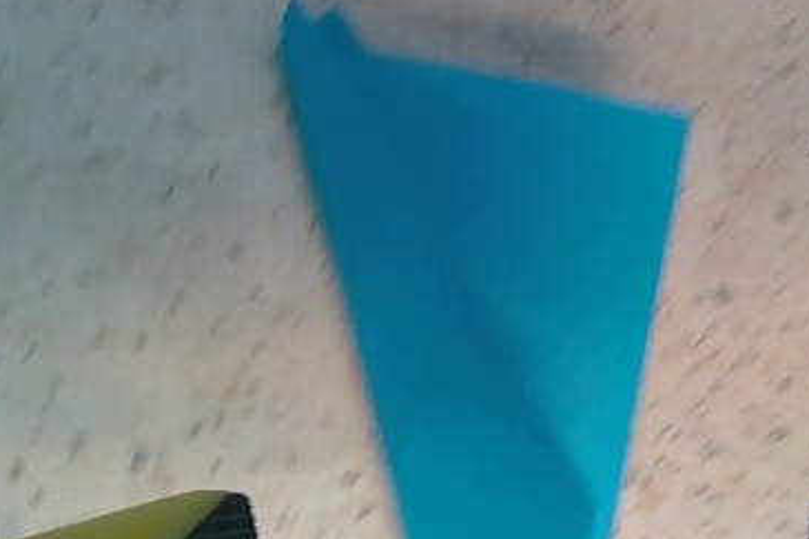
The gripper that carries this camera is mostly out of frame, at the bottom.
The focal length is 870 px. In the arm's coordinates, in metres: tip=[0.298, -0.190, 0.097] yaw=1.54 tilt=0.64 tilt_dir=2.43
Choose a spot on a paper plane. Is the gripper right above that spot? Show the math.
Paper plane: pixel (499, 356)
Going straight down, the gripper lands at: (351, 395)
Offset right in the picture ≈ 0.026 m
Offset up in the picture ≈ 0.008 m
Picture right, in the arm's axes = (cos(yaw), sin(yaw)) = (cos(1.54), sin(1.54)) = (0.031, 1.000)
Picture up, in the arm's axes = (-sin(yaw), cos(yaw)) = (-1.000, 0.031)
Move = offset right × picture right + offset up × picture up = 0.026 × (0.031, 1.000) + 0.008 × (-1.000, 0.031) = (-0.007, 0.026) m
Target = tip + move = (0.298, -0.190) + (-0.007, 0.026) = (0.291, -0.164) m
Length of the move = √((-0.007)² + 0.026²) = 0.027 m
Lined up (within 0.02 m)? 0.027 ≥ 0.02, so no
